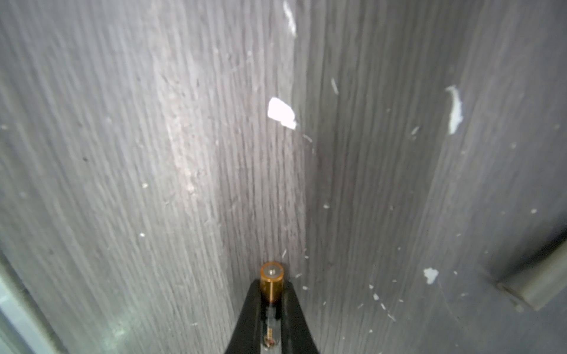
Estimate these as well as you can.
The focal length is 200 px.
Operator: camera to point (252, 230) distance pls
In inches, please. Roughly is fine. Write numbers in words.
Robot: three inches
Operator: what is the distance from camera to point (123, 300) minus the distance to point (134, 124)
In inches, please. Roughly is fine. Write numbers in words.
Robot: one inch
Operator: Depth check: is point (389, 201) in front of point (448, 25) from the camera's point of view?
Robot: no
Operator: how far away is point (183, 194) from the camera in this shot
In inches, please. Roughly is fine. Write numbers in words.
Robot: three inches
